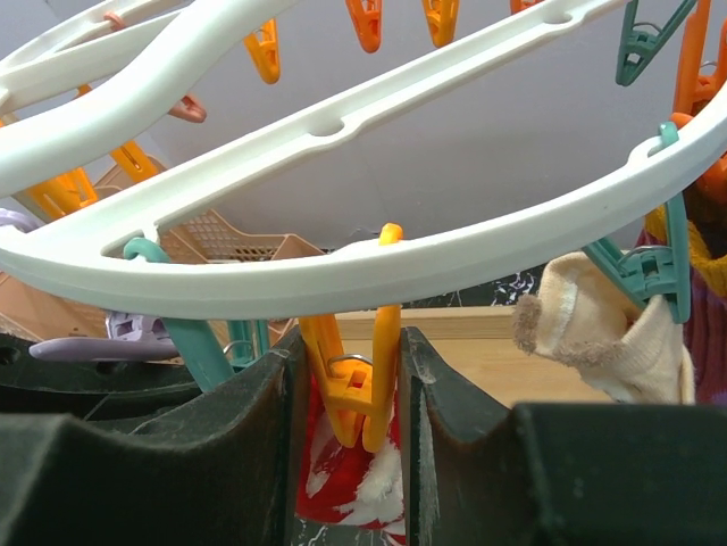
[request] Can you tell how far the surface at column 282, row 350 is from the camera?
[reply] 118 mm
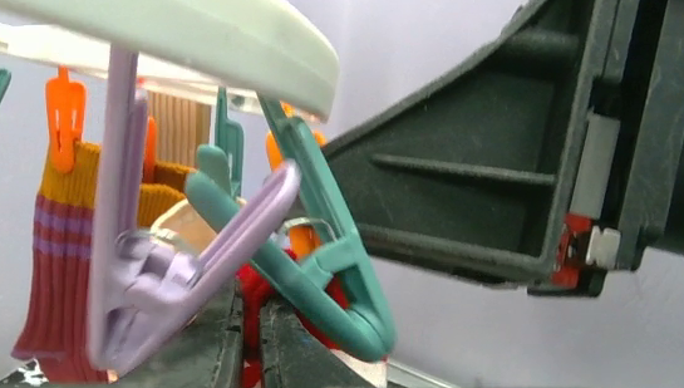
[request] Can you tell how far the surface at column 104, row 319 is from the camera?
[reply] 101 mm
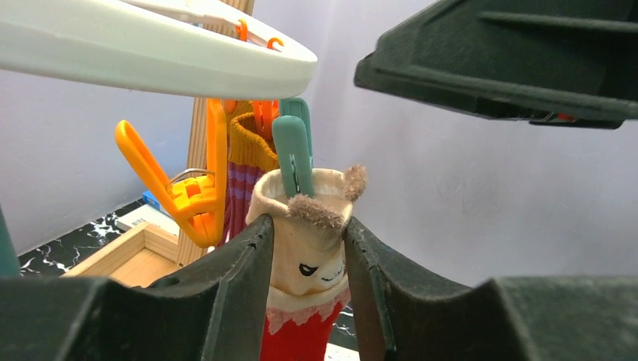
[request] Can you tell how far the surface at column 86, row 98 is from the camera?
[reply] 519 mm
